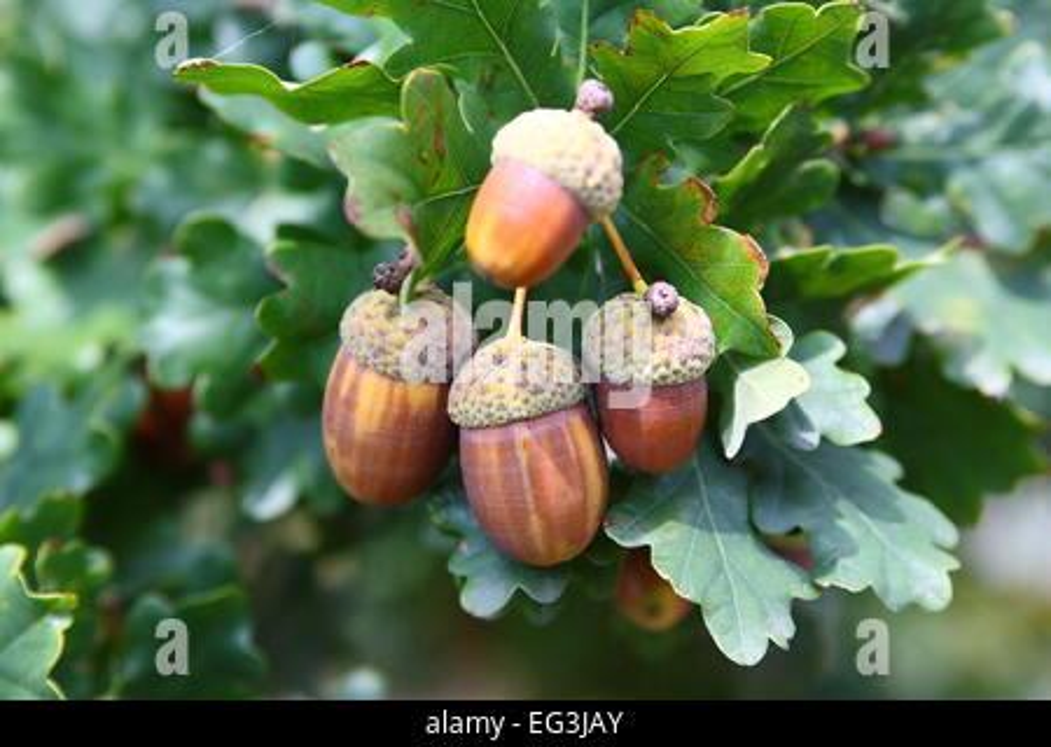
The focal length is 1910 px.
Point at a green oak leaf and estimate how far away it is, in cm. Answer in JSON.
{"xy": [302, 96], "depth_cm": 25.2}
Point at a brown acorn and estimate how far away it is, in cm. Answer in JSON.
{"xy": [529, 451], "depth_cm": 24.6}
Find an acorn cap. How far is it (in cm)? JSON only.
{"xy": [648, 344], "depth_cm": 24.5}
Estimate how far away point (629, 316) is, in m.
0.247
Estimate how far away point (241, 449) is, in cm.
35.9
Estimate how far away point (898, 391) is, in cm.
34.1
